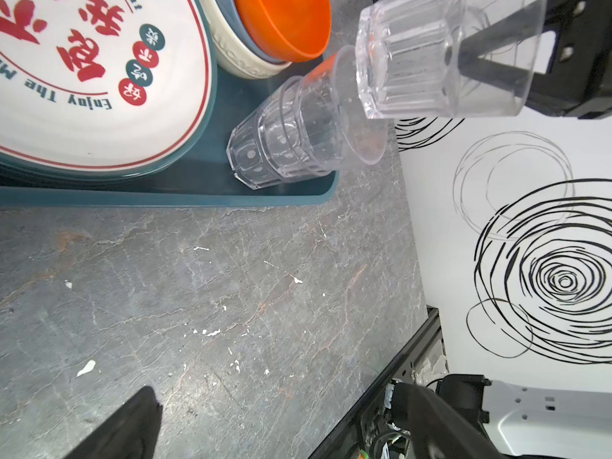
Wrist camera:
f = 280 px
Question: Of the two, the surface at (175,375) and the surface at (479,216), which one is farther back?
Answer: surface at (479,216)

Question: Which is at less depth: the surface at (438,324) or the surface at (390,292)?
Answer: surface at (390,292)

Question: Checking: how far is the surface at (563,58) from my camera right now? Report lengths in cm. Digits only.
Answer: 18.0

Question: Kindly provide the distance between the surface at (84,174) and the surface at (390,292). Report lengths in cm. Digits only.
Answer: 49.5

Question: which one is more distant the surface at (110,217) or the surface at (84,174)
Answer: surface at (110,217)

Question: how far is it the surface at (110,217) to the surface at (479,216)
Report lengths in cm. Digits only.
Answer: 67.6

